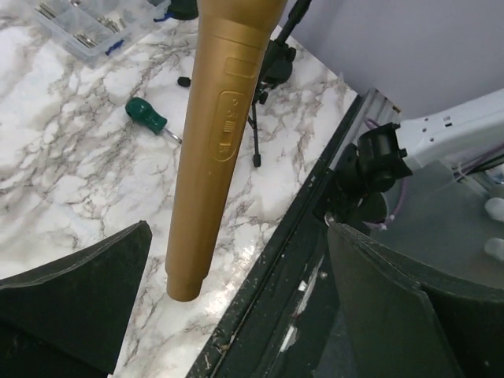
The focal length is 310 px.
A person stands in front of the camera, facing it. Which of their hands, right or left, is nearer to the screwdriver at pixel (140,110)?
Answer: Right
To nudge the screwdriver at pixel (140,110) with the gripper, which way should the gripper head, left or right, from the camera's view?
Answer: Left
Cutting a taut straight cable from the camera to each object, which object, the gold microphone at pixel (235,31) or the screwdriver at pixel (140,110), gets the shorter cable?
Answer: The gold microphone
